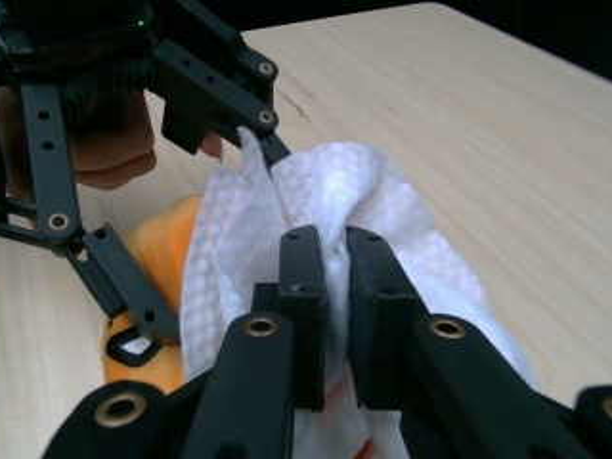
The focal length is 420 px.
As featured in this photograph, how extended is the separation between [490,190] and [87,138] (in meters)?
0.272

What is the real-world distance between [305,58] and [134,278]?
394mm

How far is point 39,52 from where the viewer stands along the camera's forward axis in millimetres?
128

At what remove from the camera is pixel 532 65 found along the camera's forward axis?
18.82 inches

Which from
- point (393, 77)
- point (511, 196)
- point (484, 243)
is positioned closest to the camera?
point (484, 243)

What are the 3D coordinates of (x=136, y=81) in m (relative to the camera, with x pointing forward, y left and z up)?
(0.153, 0.064, 0.056)

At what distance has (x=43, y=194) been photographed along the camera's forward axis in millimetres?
118

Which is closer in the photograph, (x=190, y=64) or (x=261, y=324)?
(x=261, y=324)

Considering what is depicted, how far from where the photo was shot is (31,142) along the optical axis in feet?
0.405

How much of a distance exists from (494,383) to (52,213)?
0.119 meters

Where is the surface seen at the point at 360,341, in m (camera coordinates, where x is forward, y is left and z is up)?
(0.081, -0.010, -0.022)

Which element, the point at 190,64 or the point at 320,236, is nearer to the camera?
the point at 320,236

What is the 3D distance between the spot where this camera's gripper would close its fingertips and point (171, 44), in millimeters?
100

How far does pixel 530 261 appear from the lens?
0.882 ft

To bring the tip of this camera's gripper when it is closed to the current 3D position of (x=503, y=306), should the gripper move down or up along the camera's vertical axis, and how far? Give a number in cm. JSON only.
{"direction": "down", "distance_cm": 3.8}

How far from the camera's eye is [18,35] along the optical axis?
0.416 ft

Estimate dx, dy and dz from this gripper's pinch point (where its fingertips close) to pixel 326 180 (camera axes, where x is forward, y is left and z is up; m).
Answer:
(0.013, -0.002, 0.021)

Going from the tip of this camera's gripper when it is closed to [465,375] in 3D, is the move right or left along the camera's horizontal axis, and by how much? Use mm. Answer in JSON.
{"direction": "right", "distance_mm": 18}

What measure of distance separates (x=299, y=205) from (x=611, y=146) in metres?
0.371

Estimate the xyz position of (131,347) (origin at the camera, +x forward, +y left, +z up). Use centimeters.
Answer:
(11.6, 5.0, -3.3)

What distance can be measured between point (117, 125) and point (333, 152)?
0.101 meters

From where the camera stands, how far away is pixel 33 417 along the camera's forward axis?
18.1 cm

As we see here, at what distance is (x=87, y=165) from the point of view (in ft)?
0.574

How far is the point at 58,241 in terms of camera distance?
0.380 feet

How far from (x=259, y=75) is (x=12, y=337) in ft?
0.593

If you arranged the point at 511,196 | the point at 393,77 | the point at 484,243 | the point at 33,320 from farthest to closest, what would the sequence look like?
the point at 393,77
the point at 511,196
the point at 484,243
the point at 33,320

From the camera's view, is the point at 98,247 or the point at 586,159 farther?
the point at 586,159
